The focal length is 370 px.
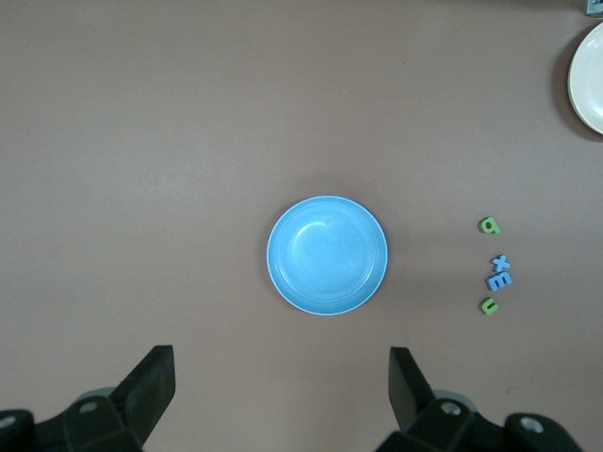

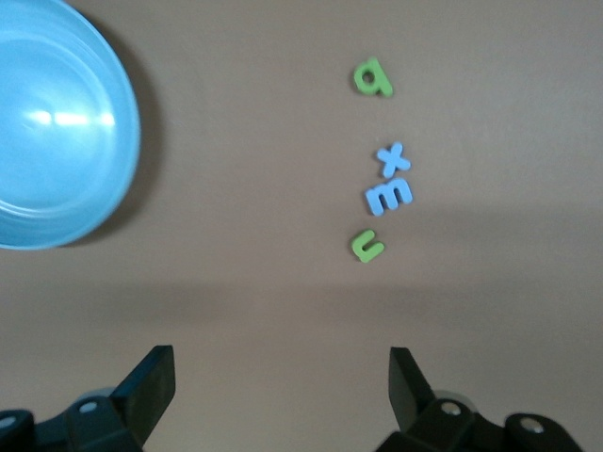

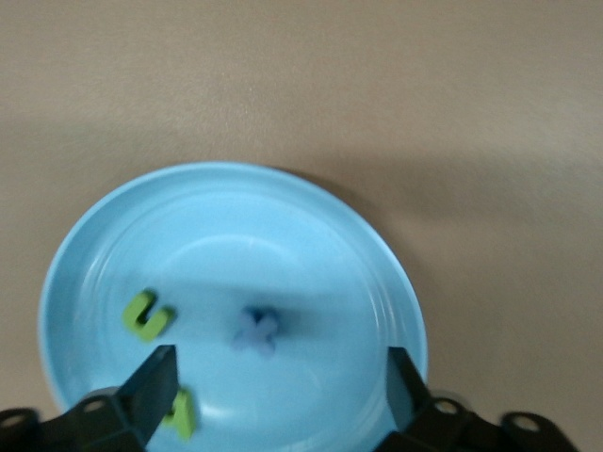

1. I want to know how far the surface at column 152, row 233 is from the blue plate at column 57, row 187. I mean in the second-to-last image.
8.5 cm.
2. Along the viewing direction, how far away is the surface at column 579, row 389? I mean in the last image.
20.6 cm.
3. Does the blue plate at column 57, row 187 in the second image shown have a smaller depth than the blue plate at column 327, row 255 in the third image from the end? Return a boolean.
True
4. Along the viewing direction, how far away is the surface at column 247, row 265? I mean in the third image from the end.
63.1 cm.
